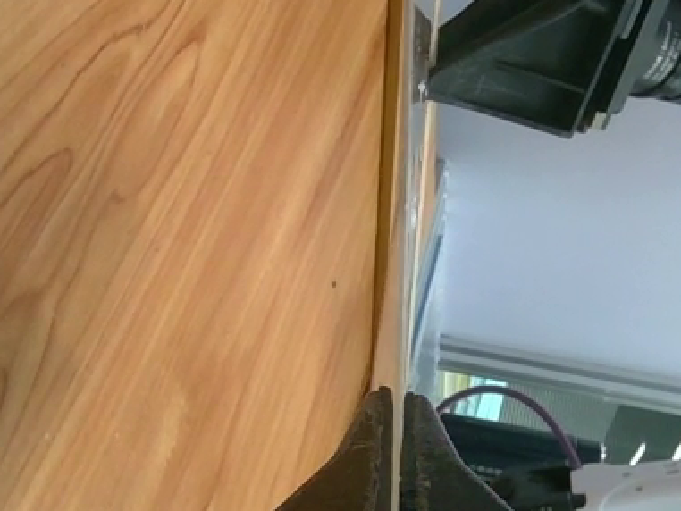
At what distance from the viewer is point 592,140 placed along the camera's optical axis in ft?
2.058

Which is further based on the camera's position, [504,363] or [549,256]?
[504,363]

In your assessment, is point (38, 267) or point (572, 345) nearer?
point (38, 267)

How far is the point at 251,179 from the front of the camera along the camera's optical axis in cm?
22.2

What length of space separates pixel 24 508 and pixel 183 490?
7.3cm

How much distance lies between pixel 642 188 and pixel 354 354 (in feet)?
1.208

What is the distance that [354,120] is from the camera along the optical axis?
32.9 centimetres

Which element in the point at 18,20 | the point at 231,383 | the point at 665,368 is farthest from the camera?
the point at 665,368

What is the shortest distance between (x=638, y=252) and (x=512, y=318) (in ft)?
0.569

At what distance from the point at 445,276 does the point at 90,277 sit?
68.4 centimetres

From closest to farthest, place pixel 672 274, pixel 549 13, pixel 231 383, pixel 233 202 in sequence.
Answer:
pixel 233 202 < pixel 231 383 < pixel 549 13 < pixel 672 274

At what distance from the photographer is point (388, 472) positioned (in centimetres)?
9.8

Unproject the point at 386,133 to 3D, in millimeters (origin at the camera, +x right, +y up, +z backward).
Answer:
(24, 61, -392)

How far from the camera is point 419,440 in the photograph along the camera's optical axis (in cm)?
10.9

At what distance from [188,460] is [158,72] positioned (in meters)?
0.103

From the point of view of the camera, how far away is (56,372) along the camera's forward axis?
141 millimetres

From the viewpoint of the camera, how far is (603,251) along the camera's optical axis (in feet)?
2.385

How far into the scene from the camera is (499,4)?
1.224 ft

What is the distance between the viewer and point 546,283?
784 mm

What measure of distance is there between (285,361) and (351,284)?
9.8 centimetres

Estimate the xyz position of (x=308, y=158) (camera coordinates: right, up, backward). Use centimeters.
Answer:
(-1.0, 3.3, -27.1)

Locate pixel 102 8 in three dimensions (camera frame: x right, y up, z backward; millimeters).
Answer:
(-40, 42, -139)

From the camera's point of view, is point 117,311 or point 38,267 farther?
point 117,311
